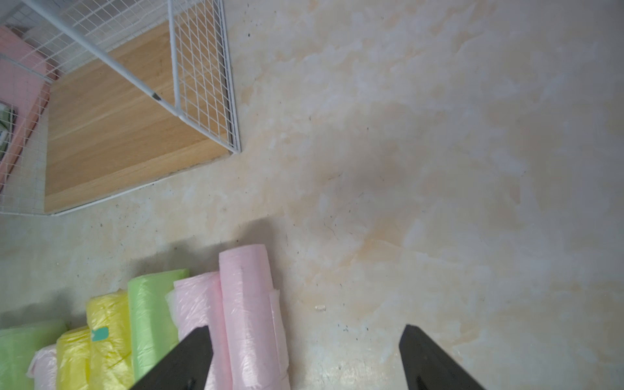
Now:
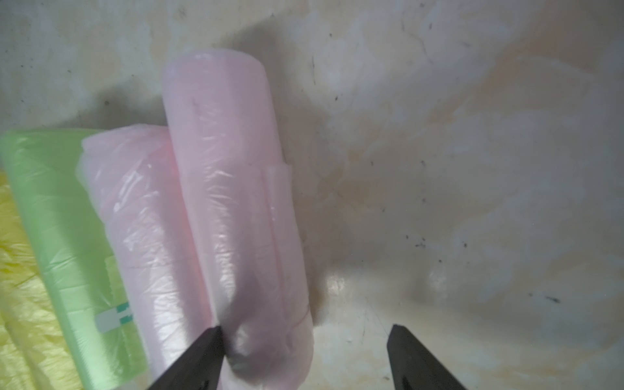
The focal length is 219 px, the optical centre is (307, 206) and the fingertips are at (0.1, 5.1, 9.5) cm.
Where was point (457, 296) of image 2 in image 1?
[368, 360]
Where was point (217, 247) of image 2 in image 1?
[241, 336]
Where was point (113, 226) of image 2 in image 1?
[184, 326]
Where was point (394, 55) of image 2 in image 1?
[322, 235]
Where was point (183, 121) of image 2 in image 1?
[227, 273]
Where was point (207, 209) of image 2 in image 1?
[236, 315]
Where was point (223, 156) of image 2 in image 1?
[248, 290]
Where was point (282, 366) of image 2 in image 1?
out of view
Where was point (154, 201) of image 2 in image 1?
[208, 311]
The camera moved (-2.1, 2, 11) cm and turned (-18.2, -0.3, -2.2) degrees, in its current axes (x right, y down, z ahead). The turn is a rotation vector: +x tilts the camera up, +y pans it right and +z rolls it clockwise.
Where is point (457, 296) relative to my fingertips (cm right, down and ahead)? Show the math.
Same point in image 1: (368, 360)
Lens distortion: small
Without the rotation = (368, 360) rotated by (18.2, 0.3, 2.2) degrees = (356, 275)
Parallax in x = 356 - 457 = -101 px
Pixels from centre = 356 - 307 = 49 px
Depth = (focal length * move right - pixels from centre * move ahead) / parallax = (219 * (-2.1) - 49 * 11) / (-101) = (-459.9 - 539) / (-101) = -998.9 / (-101) = 9.9 cm
Right of the camera ~ 6.8 cm
Down from the camera ~ 3.8 cm
Offset = (right, down, depth) - fingertips = (6.8, 3.8, 9.9) - (0.1, 5.1, 9.5) = (6.7, -1.3, 0.4) cm
Is that point where the fingertips would close? no
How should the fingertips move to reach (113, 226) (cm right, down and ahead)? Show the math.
Same point in image 1: (184, 326)
Lens distortion: small
Without the rotation = (184, 326) rotated by (18.2, 0.3, 2.2) degrees = (196, 242)
Parallax in x = 196 - 113 = 83 px
Pixels from centre = 196 - 307 = -111 px
Depth = (focal length * move right - pixels from centre * move ahead) / parallax = (219 * (-2.1) - (-111) * 11) / 83 = (-459.9 - (-1221)) / 83 = 761.1 / 83 = 9.2 cm
Right of the camera = (x - centre x) * depth / focal length = (113 - 307) * 9.2 / 219 = -8.1 cm
Down from the camera = (y - centre y) * depth / focal length = (226 - 206) * 9.2 / 219 = 0.8 cm
Offset = (right, down, depth) - fingertips = (-8.1, 0.8, 9.2) - (0.1, 5.1, 9.5) = (-8.2, -4.3, -0.3) cm
Is that point where the fingertips would close? no
